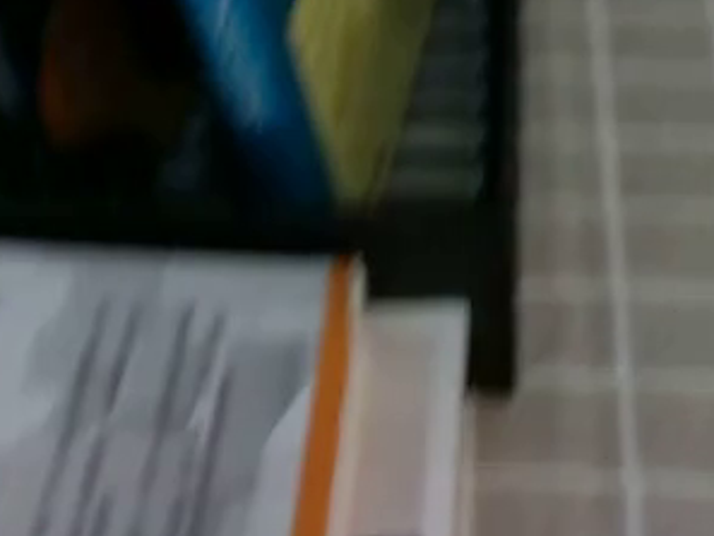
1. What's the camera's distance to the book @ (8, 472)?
Somewhere near 380mm.
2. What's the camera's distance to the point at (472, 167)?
Somewhere near 530mm.
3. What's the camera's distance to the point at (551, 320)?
Somewhere near 479mm.
